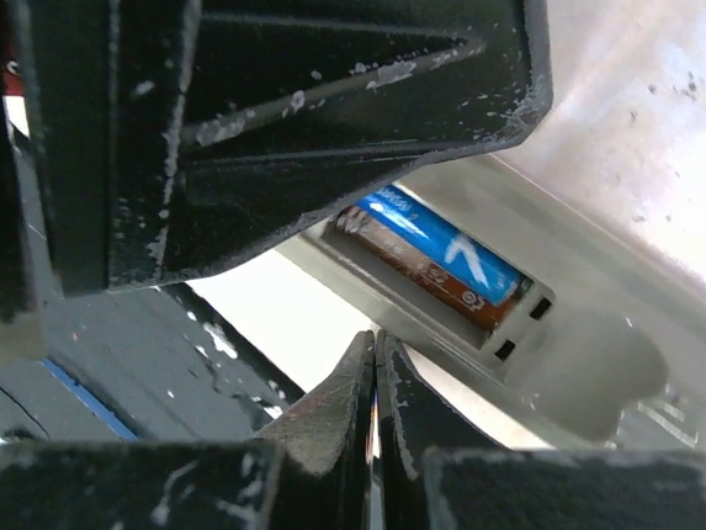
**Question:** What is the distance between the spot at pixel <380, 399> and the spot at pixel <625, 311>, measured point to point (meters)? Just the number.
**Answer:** 0.060

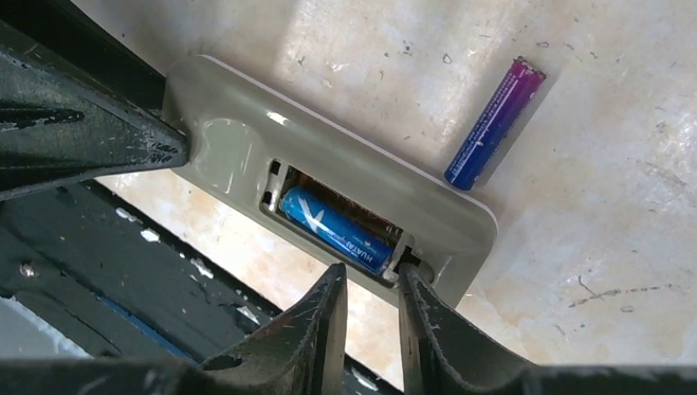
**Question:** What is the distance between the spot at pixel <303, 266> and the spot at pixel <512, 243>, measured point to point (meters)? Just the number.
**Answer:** 0.089

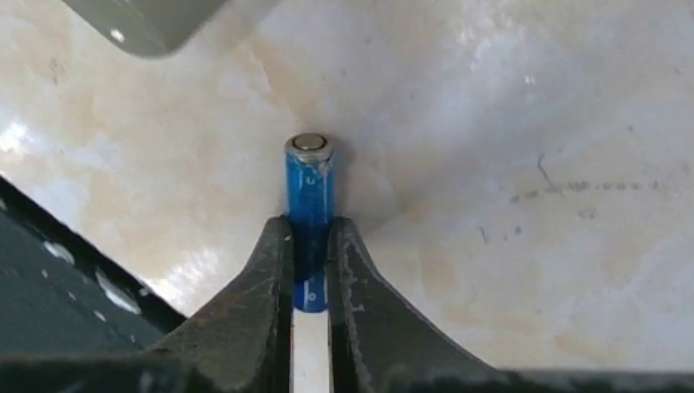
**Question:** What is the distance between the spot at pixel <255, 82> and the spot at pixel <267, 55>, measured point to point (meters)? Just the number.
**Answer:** 0.007

